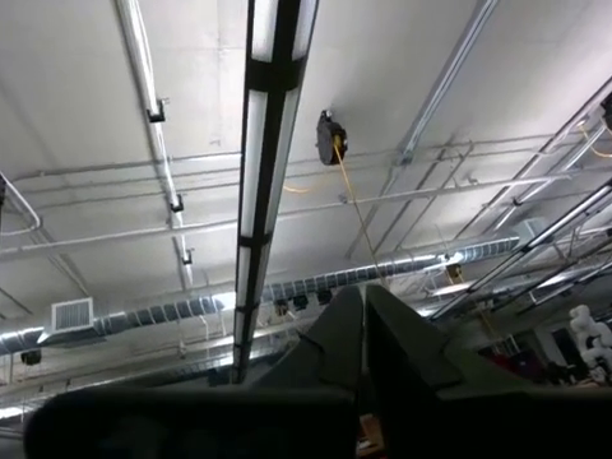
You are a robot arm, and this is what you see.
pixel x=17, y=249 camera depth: 3.246 meters
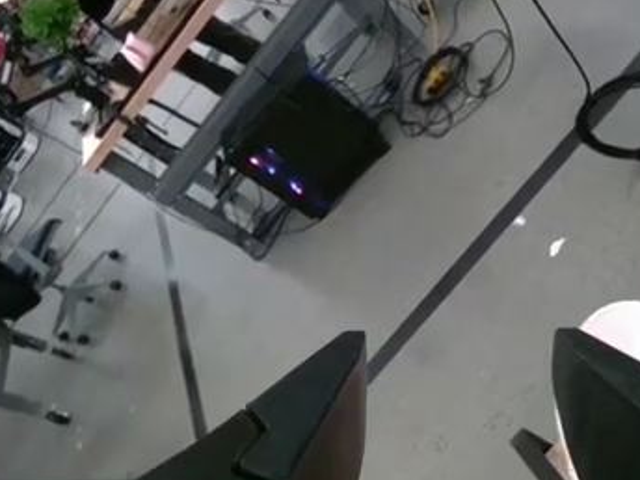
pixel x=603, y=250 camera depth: 1.494 meters
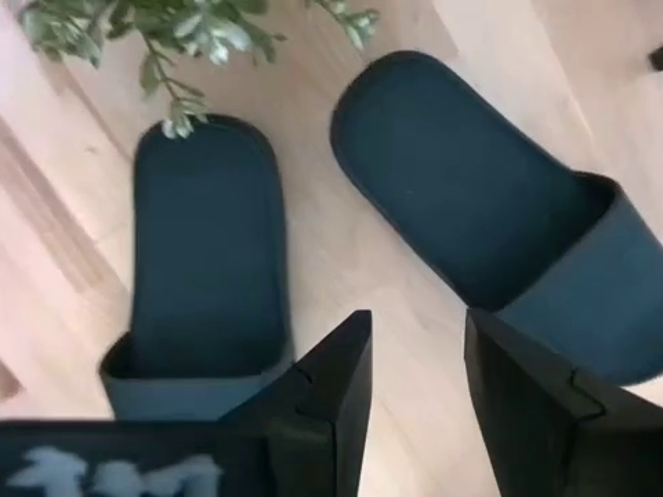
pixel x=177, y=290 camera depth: 0.248 meters
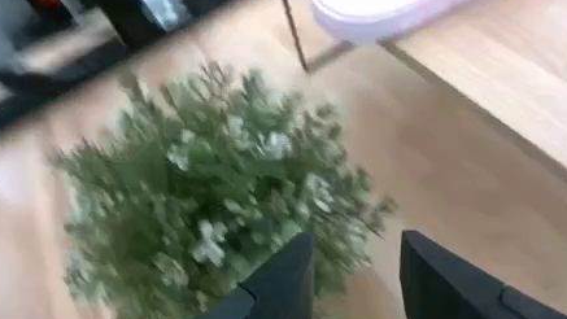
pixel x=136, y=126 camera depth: 0.226 meters
